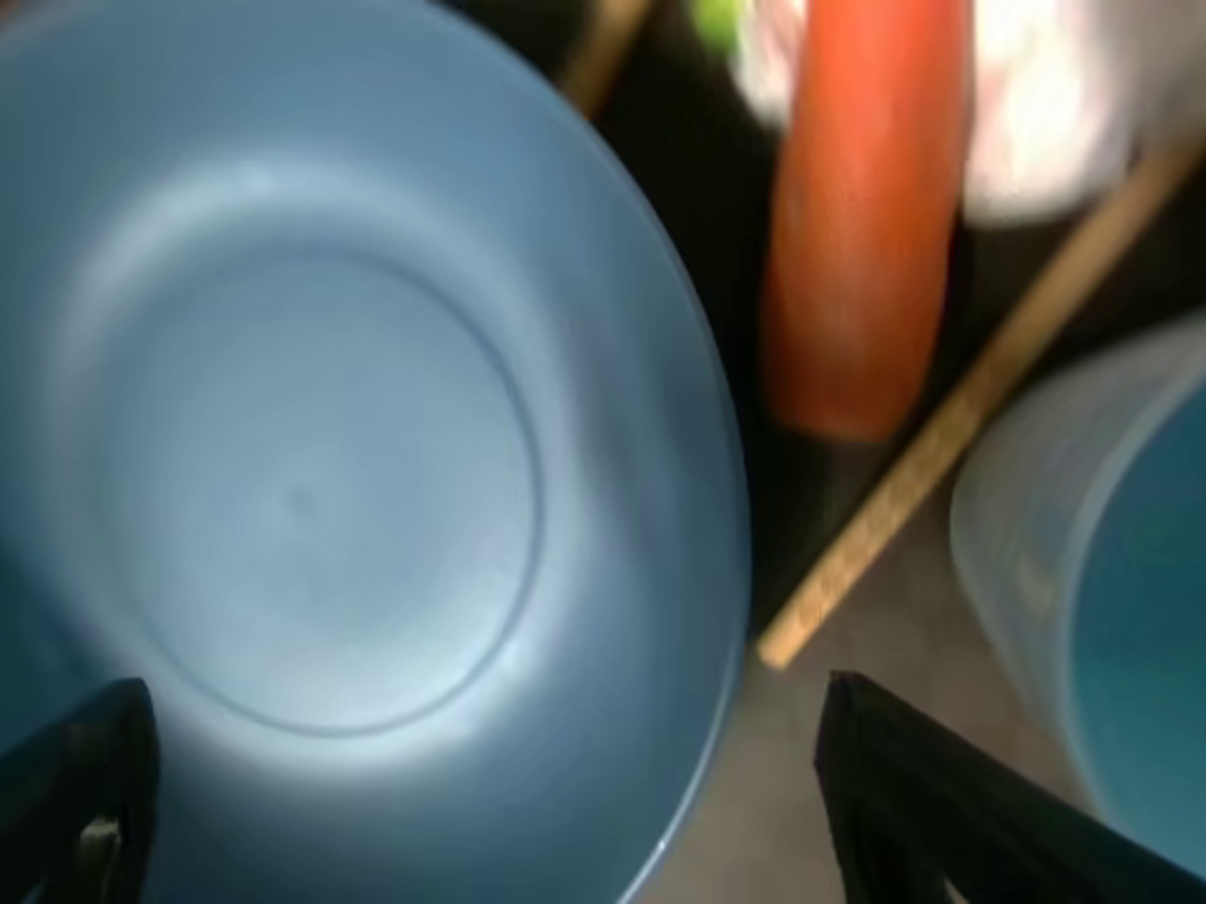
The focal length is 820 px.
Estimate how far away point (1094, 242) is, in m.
0.136
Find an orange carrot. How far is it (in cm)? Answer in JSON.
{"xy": [860, 227], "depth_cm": 13.2}
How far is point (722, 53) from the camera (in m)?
0.156
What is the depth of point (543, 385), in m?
0.174
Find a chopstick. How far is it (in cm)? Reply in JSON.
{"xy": [981, 400], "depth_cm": 14.6}
